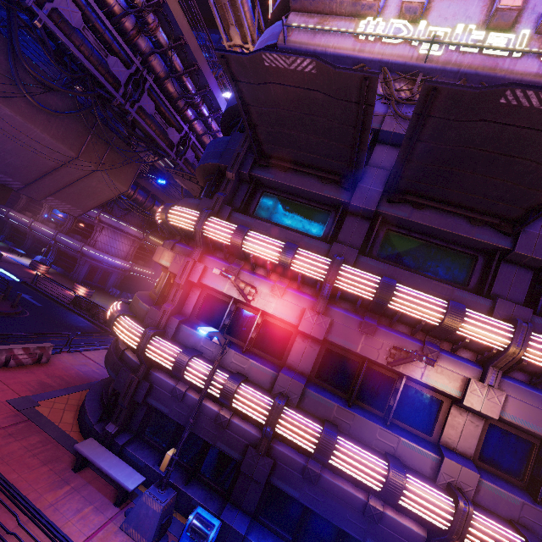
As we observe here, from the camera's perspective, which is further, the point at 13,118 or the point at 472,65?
the point at 13,118

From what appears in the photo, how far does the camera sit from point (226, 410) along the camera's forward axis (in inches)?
359

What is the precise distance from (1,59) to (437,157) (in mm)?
18803

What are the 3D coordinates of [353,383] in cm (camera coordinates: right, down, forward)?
(270, 367, 888)

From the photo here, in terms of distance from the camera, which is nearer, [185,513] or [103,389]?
[185,513]

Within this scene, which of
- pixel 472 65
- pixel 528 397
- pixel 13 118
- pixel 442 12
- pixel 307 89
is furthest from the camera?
pixel 13 118

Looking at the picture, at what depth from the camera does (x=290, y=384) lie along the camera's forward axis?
8.68m

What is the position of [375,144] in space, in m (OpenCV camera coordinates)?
(4.00, -4.85, 10.38)

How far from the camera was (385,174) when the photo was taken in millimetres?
9367

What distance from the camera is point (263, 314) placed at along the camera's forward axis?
994cm

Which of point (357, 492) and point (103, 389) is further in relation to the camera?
point (103, 389)

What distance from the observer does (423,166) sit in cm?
768

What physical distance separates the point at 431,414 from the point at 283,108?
1025cm

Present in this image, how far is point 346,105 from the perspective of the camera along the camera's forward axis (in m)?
6.75

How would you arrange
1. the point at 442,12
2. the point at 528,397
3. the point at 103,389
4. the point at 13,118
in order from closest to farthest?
the point at 528,397 < the point at 442,12 < the point at 103,389 < the point at 13,118

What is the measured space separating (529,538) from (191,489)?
914 cm

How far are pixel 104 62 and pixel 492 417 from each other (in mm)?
21346

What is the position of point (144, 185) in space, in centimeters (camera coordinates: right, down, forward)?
(-1130, -767, 2419)

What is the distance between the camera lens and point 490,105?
17.3 ft

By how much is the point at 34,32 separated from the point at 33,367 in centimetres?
1469

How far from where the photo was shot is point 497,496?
7.09 meters

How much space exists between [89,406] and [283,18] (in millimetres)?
16433

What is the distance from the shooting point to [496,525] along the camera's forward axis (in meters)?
6.49
